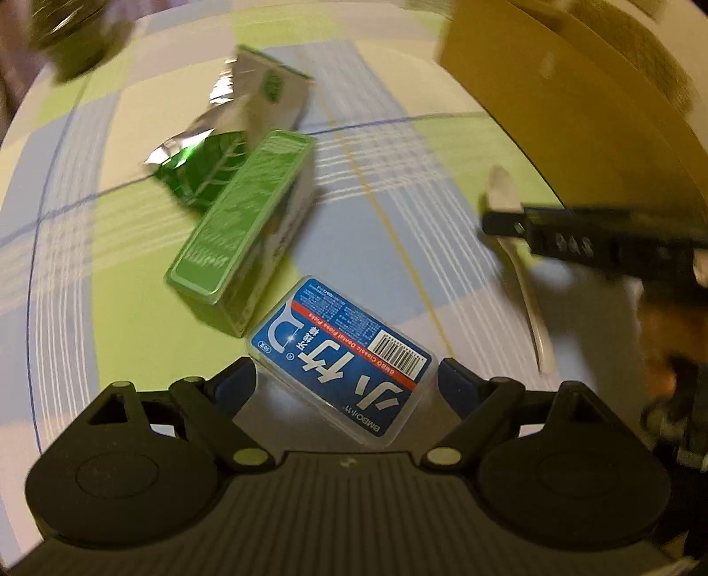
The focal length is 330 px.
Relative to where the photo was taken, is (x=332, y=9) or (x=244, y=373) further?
(x=332, y=9)

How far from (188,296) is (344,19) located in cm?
45.1

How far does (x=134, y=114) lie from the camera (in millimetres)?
246

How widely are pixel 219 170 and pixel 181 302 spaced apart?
85mm

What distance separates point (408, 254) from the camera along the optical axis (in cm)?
21.4

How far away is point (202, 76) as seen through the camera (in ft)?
0.902

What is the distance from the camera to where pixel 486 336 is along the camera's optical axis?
19.7 cm

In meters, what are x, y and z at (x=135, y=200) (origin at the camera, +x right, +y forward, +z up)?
(-0.161, 0.207, 0.063)

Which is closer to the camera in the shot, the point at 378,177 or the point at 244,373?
the point at 244,373

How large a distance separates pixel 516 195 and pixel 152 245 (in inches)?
10.27

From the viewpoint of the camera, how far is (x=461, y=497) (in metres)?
0.048

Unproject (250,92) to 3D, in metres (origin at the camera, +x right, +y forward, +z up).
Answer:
(-0.068, 0.196, 0.133)

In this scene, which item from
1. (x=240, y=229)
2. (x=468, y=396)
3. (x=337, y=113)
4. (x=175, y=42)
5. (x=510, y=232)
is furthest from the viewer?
(x=175, y=42)

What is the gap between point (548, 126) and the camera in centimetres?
23.5

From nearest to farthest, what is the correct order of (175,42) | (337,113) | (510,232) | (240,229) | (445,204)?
(240,229) → (510,232) → (445,204) → (337,113) → (175,42)

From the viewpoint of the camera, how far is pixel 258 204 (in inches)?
6.01

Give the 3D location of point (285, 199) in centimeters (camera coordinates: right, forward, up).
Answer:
(-3.3, 16.6, 4.5)

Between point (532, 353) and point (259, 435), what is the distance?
0.178 meters

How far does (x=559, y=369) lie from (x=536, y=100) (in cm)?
23.3

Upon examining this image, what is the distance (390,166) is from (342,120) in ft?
0.210

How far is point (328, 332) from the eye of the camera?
14.6 centimetres

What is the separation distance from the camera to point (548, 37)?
0.181m

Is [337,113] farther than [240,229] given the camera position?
Yes
